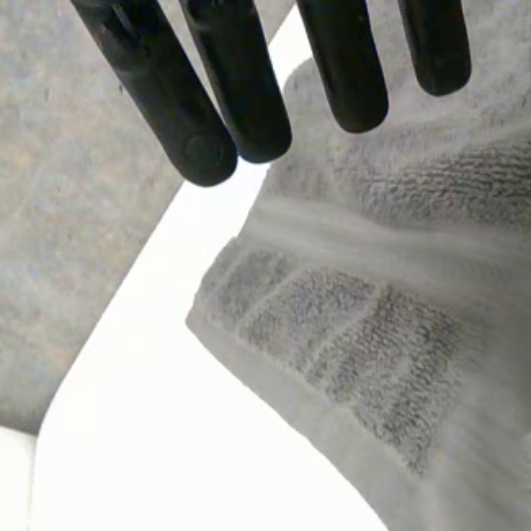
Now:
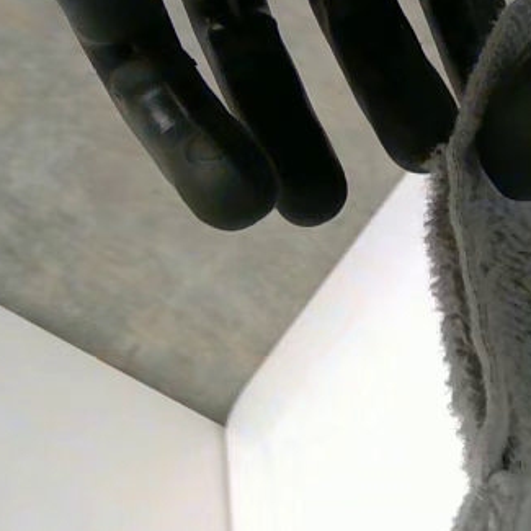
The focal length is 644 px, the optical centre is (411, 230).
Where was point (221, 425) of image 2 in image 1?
[32, 435]
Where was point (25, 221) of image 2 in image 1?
out of view
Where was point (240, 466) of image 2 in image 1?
[45, 484]
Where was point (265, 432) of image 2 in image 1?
[71, 439]
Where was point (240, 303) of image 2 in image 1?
[38, 288]
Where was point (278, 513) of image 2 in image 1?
out of view
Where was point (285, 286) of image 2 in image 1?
[92, 263]
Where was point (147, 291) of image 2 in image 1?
out of view
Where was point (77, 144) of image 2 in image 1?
out of view
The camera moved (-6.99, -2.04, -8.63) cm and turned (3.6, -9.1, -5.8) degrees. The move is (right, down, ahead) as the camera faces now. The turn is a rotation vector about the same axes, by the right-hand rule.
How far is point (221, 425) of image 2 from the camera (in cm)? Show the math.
In image 1: (32, 435)
Lens distortion: small
With the camera's turn undone = (32, 435) rotated by (-3.6, 9.1, 5.8) degrees = (134, 430)
Parallax in x = 134 - 221 = -87 px
Pixels from centre = 134 - 411 = -277 px
Depth = (focal length * move right - pixels from centre * move ahead) / parallax = (644 * (-6.99) - (-277) * (-8.63)) / (-87) = (-4501.56 - 2390.51) / (-87) = -6892.07 / (-87) = 79.2 cm
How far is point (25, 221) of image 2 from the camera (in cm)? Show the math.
In image 1: out of view, so can't triangulate
Depth by eye: about 68.2 cm
